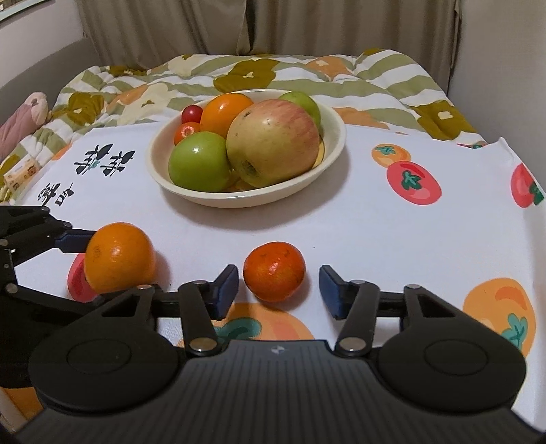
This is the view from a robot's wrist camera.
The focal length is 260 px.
the bowl at (x=336, y=137) is the destination; in depth from the camera, the small mandarin goes farther
The bowl at (x=336, y=137) is the target; the vertical direction the small mandarin needs to travel in the image is up.
Compared with the white cloth at (x=375, y=239), the small mandarin sits to the left in the photo.
The way the white cloth at (x=375, y=239) must go, vertically in the frame, to land at the bowl at (x=336, y=137) is up.
